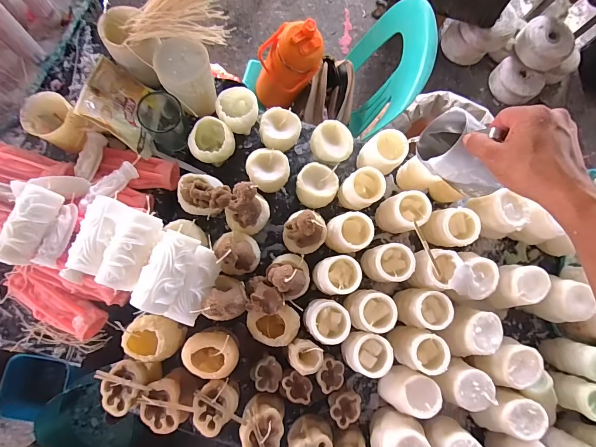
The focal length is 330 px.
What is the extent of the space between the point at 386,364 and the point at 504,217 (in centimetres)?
30.4

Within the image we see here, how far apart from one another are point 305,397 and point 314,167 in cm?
36.8

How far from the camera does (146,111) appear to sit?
0.597m

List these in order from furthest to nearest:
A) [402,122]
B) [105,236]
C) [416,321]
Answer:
1. [402,122]
2. [416,321]
3. [105,236]

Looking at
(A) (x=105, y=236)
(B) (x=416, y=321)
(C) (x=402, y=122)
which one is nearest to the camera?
(A) (x=105, y=236)

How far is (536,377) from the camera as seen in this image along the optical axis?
0.510m

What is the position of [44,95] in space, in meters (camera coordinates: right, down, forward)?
(-0.423, -0.213, 0.552)

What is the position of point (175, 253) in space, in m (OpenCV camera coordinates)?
(-0.163, 0.040, 0.439)

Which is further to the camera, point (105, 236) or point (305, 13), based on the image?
point (305, 13)

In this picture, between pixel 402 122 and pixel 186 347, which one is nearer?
pixel 186 347

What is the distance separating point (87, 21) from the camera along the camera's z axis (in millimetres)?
658

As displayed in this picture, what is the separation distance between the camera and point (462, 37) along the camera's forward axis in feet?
4.543

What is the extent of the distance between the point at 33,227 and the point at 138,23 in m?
0.359

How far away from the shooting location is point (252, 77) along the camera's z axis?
39.10 inches

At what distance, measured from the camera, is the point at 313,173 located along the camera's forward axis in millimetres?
569

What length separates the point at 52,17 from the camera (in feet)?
2.072

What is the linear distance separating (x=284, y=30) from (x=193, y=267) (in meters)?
0.581

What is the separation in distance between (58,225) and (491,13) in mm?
1566

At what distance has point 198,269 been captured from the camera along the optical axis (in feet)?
1.555

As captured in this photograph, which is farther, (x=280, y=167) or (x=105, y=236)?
(x=280, y=167)

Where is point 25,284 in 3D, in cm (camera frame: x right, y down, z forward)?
(-43.6, 9.7, 52.9)

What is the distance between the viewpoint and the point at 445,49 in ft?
4.825

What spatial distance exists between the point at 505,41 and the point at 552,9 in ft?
0.675
